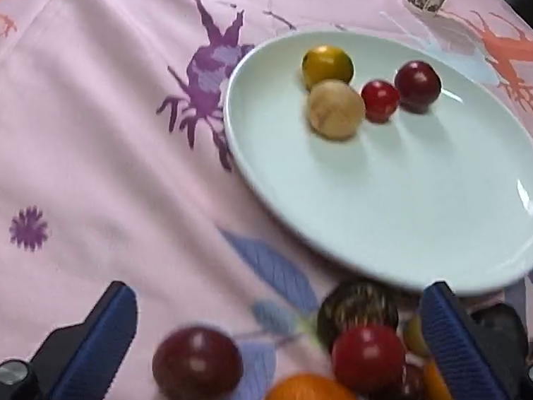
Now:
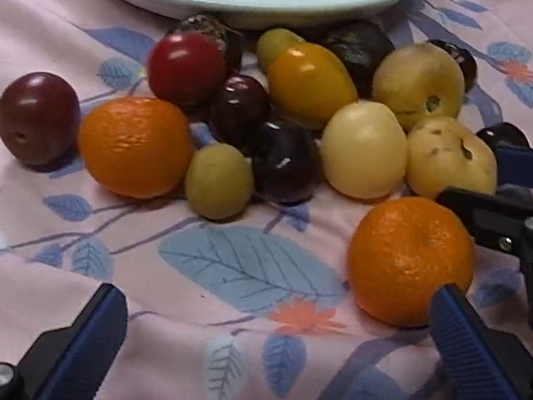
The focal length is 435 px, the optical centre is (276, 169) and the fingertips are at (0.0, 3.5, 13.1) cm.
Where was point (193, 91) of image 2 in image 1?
[374, 384]
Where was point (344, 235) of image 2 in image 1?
out of view
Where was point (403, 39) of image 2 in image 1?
[522, 306]
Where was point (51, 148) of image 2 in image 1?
out of view
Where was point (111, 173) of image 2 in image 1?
out of view
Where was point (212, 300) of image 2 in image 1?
out of view
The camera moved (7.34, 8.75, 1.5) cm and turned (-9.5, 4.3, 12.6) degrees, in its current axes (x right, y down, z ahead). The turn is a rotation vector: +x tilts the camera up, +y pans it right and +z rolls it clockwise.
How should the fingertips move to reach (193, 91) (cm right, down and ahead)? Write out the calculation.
Same point in image 1: (374, 384)
Lens distortion: too large to triangulate
Estimated depth ≈ 17.2 cm
Right of the camera ≈ -3.4 cm
Down from the camera ≈ -3.2 cm
Offset = (right, down, depth) - fingertips = (-3.4, -3.2, 17.2) - (0.0, 3.5, 13.1) = (-3.4, -6.7, 4.1) cm
Between the fingers? no
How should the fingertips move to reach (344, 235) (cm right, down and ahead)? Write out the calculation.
Same point in image 1: out of view, so can't triangulate
Estimated depth ≈ 17.1 cm
Right of the camera = (x - centre x) * depth / focal length = (344 - 276) * 17.1 / 435 = 2.7 cm
Down from the camera = (y - centre y) * depth / focal length = (235 - 169) * 17.1 / 435 = 2.6 cm
Offset = (right, down, depth) - fingertips = (2.7, 2.6, 17.1) - (0.0, 3.5, 13.1) = (2.7, -0.9, 4.0) cm
Between the fingers? no
